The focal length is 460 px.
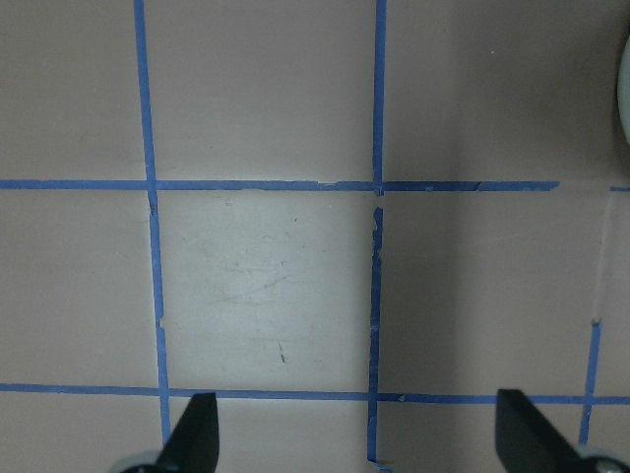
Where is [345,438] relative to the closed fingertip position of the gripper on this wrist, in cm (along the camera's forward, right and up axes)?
(36.0, 1.8, -17.3)

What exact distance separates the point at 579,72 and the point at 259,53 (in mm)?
312

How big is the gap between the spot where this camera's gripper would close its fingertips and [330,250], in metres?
0.324

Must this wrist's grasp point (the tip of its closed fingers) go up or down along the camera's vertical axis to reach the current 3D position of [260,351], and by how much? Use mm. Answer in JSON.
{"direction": "down", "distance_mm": 70}

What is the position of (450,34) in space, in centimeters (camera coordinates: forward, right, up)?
(43.8, 12.6, 19.3)

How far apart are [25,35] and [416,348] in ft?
1.696

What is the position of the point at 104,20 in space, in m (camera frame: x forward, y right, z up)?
(0.447, -0.211, 0.212)

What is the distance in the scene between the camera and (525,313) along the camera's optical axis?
48.7 cm

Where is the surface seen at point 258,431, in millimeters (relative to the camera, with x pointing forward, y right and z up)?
(524, -70, -225)

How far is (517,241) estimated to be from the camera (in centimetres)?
47.3

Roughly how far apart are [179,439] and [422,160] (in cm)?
39.3

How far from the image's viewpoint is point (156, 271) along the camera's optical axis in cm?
49.3

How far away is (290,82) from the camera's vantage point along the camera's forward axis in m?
0.452

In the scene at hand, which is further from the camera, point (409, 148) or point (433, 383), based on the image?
point (433, 383)

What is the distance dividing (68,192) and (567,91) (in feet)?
1.699

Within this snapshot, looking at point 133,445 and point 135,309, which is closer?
point 135,309

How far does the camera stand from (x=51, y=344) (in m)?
0.514

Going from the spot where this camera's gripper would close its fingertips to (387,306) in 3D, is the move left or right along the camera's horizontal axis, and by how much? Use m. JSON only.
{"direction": "right", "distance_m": 0.061}

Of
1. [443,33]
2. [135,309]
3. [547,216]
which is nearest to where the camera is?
[443,33]

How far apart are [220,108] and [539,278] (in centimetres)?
37.5

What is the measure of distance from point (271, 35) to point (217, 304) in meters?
0.283

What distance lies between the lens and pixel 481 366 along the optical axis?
0.499 meters

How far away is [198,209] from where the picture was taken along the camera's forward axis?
478 millimetres

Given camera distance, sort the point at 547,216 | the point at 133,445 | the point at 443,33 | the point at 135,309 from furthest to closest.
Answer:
the point at 133,445, the point at 135,309, the point at 547,216, the point at 443,33

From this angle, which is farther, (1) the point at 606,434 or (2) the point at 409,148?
(1) the point at 606,434

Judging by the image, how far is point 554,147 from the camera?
0.454 m

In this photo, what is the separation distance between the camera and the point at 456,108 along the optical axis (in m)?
0.451
